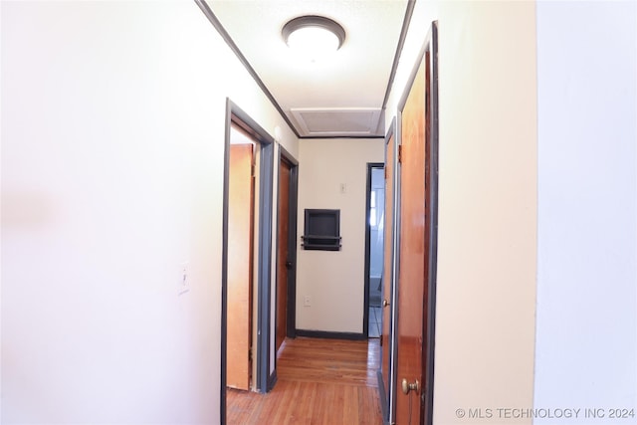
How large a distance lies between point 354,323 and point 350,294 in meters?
0.37

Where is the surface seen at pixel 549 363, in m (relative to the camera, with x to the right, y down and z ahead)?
(0.33, 0.21, 0.38)

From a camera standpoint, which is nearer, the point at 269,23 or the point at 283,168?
the point at 269,23

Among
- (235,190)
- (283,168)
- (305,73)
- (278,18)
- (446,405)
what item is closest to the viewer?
(446,405)

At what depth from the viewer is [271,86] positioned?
2.03 m

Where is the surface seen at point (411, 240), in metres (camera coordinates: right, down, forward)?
(0.39, 0.12, 1.12)

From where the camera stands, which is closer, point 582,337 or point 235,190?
point 582,337

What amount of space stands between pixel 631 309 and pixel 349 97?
2132 millimetres

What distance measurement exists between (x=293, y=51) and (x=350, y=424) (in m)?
2.49

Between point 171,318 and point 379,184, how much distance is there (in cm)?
487

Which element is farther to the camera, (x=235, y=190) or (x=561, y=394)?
(x=235, y=190)

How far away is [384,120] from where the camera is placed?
8.41 feet

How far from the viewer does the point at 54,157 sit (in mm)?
618

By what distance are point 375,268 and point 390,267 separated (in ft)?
12.6

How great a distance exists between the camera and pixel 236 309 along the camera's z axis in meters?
2.20

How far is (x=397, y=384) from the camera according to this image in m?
1.47

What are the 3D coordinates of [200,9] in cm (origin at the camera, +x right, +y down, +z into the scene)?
(-52, -90, 119)

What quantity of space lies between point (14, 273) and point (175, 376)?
74cm

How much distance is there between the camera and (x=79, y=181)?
677 mm

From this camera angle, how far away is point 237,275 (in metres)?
2.23

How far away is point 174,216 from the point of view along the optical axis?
105cm

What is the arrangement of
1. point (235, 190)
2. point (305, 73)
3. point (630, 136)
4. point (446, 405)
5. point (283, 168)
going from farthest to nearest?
1. point (283, 168)
2. point (235, 190)
3. point (305, 73)
4. point (446, 405)
5. point (630, 136)

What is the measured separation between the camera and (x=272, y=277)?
2346 millimetres
